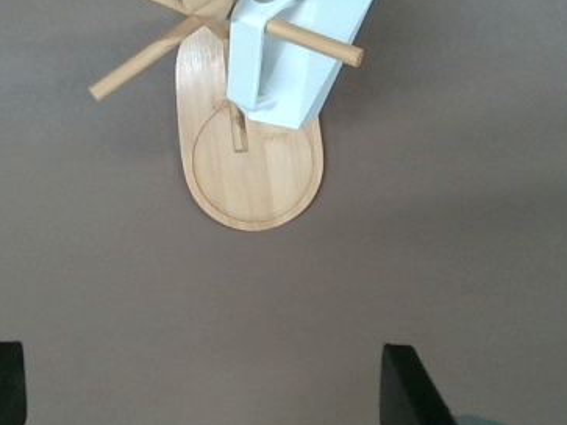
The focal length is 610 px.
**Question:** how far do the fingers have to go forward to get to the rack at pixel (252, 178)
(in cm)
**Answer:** 43.0 cm

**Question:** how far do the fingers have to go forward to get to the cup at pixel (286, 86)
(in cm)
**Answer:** 22.2 cm

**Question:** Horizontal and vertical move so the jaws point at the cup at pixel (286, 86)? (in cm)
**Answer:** Right: 3.8 cm / up: 8.4 cm

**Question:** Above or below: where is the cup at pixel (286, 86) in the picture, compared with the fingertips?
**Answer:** Above

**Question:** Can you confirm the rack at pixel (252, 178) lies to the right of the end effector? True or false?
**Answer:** True

